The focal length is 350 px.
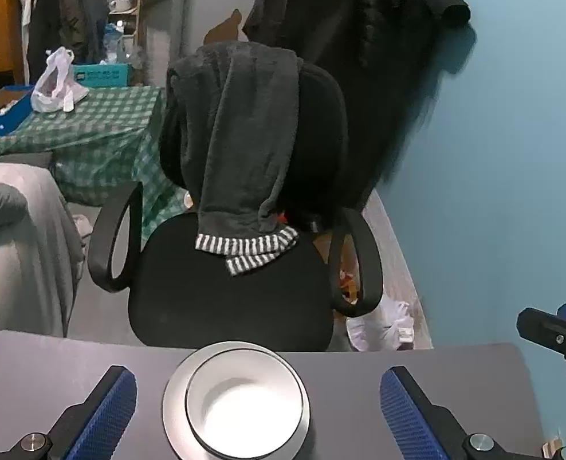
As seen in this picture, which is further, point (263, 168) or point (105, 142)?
point (105, 142)

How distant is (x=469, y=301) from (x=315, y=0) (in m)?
0.833

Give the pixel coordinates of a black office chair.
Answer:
(238,283)

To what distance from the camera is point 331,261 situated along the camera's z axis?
87.8 centimetres

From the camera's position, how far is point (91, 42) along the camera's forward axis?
1.465 meters

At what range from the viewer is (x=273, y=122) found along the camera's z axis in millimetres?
786

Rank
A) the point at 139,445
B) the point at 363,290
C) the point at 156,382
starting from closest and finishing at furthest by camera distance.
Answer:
the point at 139,445 → the point at 156,382 → the point at 363,290

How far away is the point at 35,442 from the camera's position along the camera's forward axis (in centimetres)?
6.2

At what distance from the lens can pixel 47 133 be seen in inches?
46.89

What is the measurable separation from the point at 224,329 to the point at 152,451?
38.1cm

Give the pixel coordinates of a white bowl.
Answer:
(247, 406)

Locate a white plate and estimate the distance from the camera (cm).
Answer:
(176,432), 33.0 cm

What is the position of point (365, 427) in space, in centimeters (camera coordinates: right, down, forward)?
(11.9, 26.7, 42.1)

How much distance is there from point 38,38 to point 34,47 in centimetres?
5.8

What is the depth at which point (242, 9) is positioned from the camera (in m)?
2.275

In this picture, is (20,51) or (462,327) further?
(20,51)

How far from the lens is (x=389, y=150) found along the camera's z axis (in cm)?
117.7

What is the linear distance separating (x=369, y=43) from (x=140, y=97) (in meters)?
1.106

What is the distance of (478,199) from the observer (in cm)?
76.0

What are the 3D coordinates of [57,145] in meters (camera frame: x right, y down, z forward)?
(-0.924, -0.383, 1.222)
